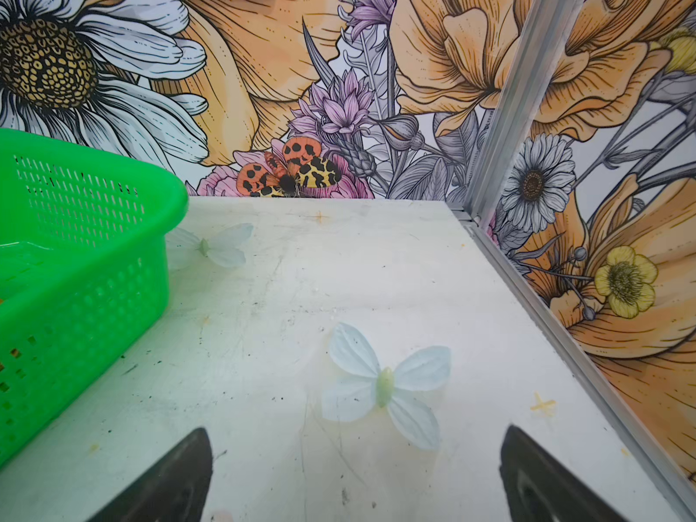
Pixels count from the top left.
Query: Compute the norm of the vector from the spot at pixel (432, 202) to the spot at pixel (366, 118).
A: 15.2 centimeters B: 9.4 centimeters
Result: A: 15.2 centimeters
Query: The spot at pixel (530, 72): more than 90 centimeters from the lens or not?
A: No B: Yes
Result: A: No
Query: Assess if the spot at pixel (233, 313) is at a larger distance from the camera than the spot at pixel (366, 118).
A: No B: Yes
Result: A: No
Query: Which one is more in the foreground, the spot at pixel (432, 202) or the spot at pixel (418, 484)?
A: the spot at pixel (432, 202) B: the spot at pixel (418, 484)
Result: B: the spot at pixel (418, 484)
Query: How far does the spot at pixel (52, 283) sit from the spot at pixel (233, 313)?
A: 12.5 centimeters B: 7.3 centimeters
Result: A: 12.5 centimeters
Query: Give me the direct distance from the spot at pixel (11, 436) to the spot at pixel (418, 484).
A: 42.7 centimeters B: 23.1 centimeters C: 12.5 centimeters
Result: B: 23.1 centimeters
